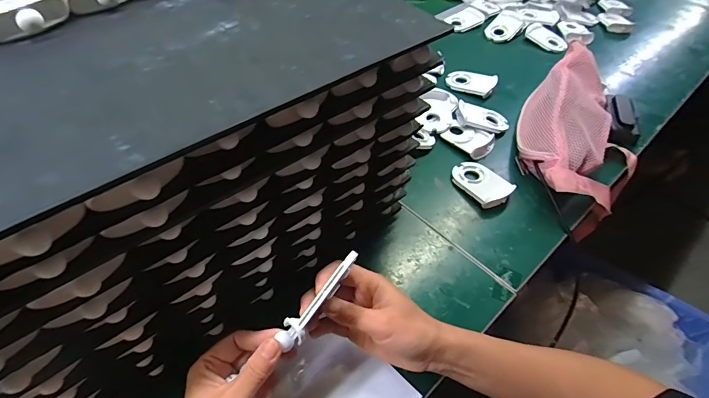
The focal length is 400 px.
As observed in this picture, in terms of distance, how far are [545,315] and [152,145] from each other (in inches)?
41.69

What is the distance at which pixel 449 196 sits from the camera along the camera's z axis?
548 millimetres

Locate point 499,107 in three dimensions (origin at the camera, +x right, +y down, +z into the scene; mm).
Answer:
(243, -152, 678)

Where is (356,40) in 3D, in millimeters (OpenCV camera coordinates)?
(1, -124, 317)

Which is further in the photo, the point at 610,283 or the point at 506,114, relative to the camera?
the point at 610,283

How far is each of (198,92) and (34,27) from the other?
0.466ft

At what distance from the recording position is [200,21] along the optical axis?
12.76 inches

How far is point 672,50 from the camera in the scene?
81.2 centimetres

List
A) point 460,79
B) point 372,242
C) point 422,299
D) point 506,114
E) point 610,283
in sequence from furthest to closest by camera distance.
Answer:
point 610,283 > point 460,79 > point 506,114 > point 372,242 > point 422,299

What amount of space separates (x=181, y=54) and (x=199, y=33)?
0.034 metres

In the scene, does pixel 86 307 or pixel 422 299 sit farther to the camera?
pixel 422 299

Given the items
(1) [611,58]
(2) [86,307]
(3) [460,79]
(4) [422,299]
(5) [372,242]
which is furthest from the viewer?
(1) [611,58]

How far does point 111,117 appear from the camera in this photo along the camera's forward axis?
0.773 feet

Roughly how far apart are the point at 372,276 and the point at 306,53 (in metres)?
0.198

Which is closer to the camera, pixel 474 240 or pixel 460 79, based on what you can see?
pixel 474 240

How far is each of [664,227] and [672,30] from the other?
0.791 meters

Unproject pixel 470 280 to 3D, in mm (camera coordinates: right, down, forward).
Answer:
(132, 93, 457)

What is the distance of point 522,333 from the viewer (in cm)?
102.2

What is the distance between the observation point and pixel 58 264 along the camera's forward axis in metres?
0.222

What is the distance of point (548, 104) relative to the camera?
0.574 m

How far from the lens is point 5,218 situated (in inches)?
7.36

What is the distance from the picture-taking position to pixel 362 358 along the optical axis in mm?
396

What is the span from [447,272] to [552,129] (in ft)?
0.824
